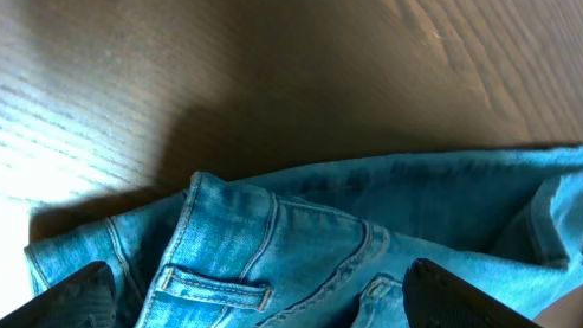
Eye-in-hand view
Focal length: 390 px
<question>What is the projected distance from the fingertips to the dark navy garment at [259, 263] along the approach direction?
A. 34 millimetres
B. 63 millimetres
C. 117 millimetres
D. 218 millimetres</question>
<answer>B. 63 millimetres</answer>
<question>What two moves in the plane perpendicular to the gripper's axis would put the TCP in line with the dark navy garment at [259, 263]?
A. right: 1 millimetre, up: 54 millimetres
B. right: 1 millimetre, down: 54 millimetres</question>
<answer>B. right: 1 millimetre, down: 54 millimetres</answer>
